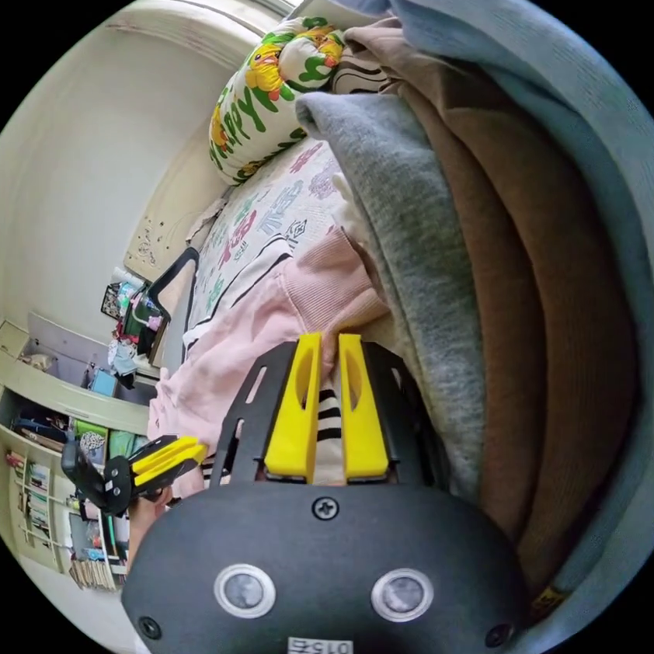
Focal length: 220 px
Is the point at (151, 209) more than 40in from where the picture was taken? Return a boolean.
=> true
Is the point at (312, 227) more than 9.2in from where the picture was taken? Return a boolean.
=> true
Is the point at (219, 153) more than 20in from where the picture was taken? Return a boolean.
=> true
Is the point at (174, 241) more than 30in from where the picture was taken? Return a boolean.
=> true
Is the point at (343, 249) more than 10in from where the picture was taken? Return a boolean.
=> false
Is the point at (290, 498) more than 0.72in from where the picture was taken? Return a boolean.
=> true
